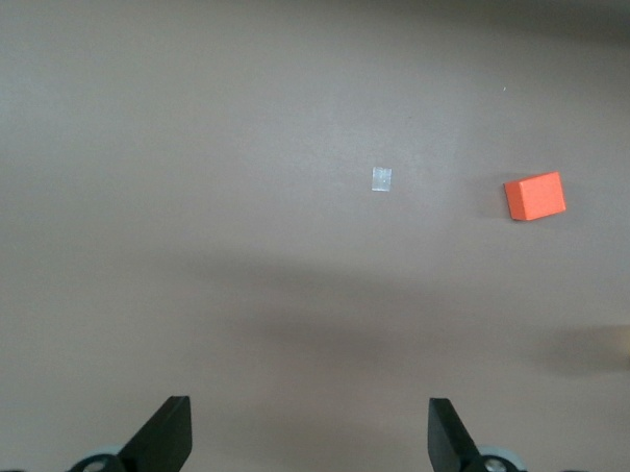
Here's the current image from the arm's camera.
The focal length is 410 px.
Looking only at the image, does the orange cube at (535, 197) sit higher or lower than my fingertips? higher
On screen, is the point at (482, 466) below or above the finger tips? below
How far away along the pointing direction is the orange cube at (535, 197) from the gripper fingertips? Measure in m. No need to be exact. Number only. 0.34
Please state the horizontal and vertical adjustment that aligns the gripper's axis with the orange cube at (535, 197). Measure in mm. 254 to the right, 103 up
